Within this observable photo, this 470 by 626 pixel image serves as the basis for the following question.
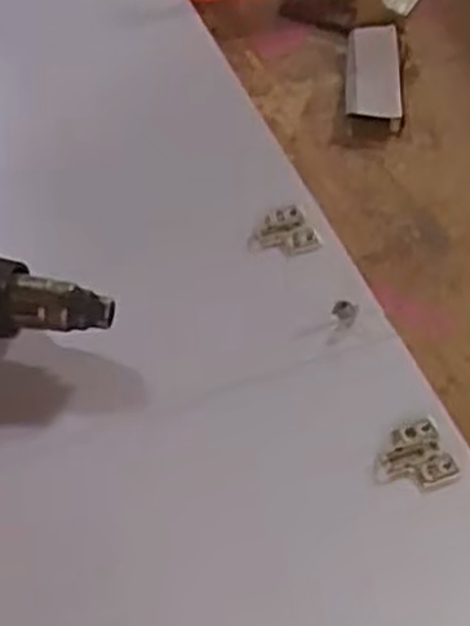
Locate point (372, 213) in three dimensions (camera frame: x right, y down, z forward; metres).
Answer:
(0.125, -0.090, 0.805)

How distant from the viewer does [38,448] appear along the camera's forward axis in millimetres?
613

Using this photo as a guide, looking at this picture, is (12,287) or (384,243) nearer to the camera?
(12,287)

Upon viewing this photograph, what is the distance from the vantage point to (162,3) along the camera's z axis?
97.8 cm

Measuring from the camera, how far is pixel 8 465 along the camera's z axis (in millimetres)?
605

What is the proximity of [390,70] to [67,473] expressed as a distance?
0.540m

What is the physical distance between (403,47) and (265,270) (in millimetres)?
370

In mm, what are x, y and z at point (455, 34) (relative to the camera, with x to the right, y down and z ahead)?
(247, -313, 990)

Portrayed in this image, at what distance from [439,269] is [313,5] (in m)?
0.405

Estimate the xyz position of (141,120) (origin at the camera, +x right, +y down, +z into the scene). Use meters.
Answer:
(-0.088, -0.182, 0.855)

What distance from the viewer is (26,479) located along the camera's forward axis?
0.599 metres

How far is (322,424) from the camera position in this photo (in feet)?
2.043

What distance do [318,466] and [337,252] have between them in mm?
190

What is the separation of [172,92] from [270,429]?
1.291ft

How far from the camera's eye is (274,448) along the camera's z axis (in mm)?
610

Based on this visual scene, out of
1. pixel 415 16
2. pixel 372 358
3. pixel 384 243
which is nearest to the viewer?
pixel 372 358

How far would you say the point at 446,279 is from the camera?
75.2 centimetres

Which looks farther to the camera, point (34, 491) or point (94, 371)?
point (94, 371)

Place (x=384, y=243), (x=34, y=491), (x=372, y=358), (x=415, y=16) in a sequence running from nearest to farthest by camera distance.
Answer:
(x=34, y=491), (x=372, y=358), (x=384, y=243), (x=415, y=16)

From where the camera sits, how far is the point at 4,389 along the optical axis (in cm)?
64.9

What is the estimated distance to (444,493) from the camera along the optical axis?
587mm

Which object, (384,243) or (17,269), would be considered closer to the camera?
(17,269)

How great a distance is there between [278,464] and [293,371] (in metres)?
0.077
